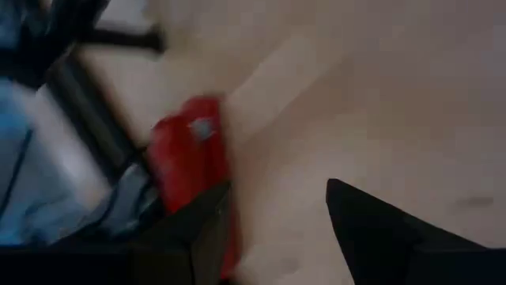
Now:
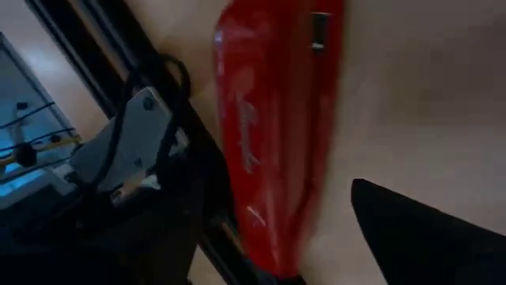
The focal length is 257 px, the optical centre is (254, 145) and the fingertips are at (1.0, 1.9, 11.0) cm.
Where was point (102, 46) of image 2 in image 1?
[103, 138]
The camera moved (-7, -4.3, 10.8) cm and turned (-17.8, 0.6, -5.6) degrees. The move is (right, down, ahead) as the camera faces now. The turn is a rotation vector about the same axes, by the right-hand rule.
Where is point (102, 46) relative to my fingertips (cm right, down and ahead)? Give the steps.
Match in image 1: (103, 138)
Lens distortion: small
Corrected for the turn = (103, 138) rotated by (17.8, -0.6, 5.6) degrees = (94, 38)
Parallax in x = 94 - 102 = -8 px, too small to triangulate
Depth by eye ≈ 20.0 cm
Right of the camera ≈ -12.0 cm
Down from the camera ≈ -7.8 cm
From the fingertips = (right, down, depth) - fingertips = (-12.0, -7.8, 20.0) - (1.0, 1.9, 11.0) = (-13.0, -9.7, 9.0) cm
Would the fingertips close on that exact spot? no
